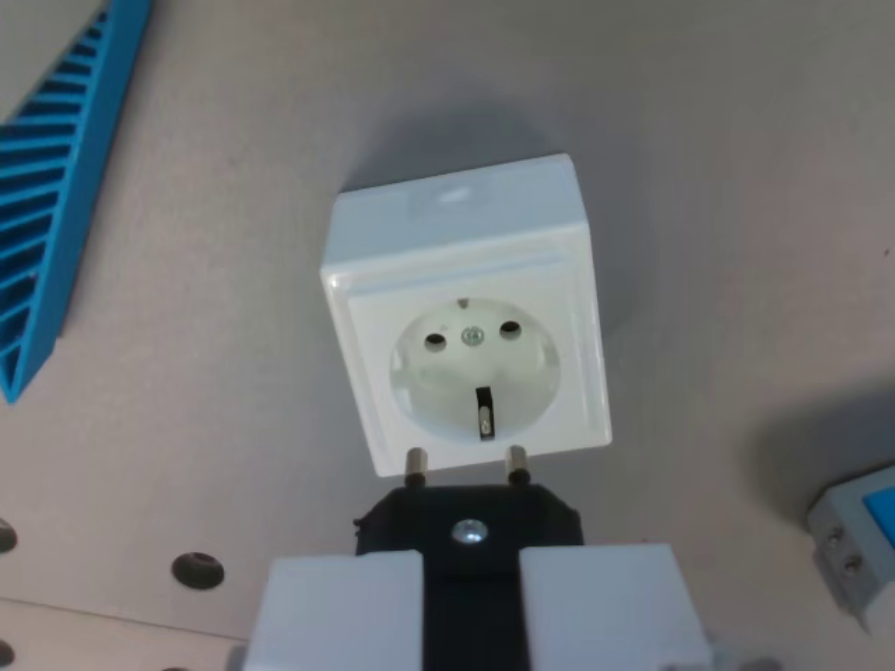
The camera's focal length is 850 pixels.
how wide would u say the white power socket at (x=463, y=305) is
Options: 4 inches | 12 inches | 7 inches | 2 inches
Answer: 2 inches
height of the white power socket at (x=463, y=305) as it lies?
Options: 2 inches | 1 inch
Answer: 2 inches
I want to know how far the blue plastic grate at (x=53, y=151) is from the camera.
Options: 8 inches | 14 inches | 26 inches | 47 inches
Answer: 8 inches
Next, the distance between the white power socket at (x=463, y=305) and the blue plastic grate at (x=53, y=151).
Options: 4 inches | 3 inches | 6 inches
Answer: 4 inches
